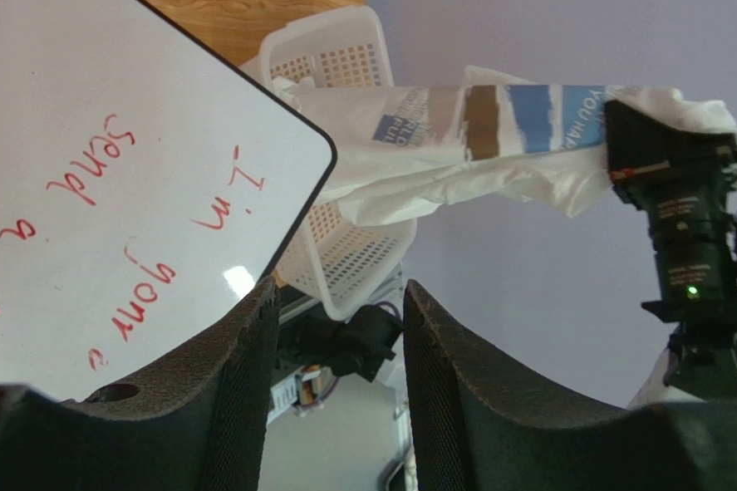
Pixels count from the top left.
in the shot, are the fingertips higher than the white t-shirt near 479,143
No.

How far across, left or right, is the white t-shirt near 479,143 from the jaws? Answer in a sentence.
The horizontal offset in the image from the tool tip to the white t-shirt near 479,143 is 12.9 centimeters to the right.

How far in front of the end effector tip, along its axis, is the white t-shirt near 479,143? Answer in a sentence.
Moving straight along its axis, the tool tip reaches the level of the white t-shirt near 479,143 after 30.6 centimeters.

